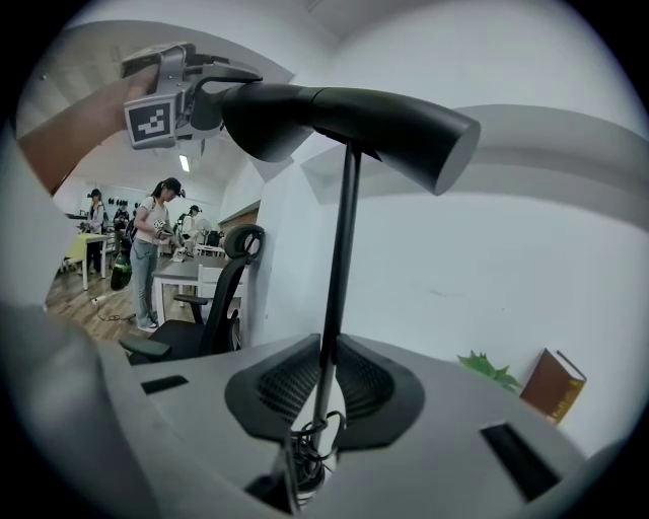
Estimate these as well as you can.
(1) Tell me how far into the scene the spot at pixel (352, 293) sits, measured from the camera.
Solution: Maybe 54.8 centimeters.
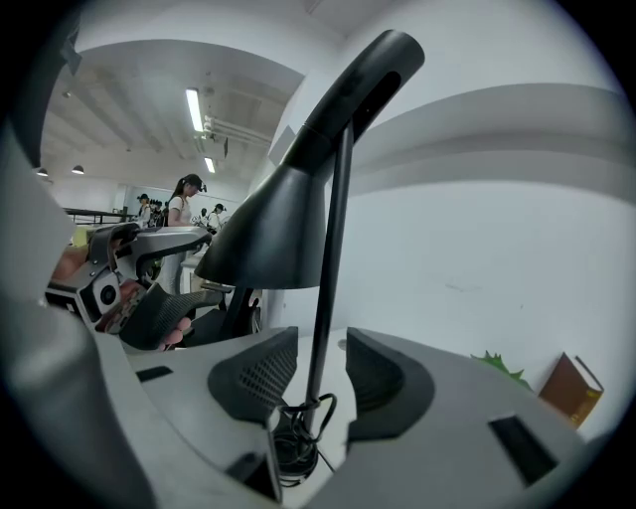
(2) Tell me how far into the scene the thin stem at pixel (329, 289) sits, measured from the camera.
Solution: Maybe 9.8 centimeters.
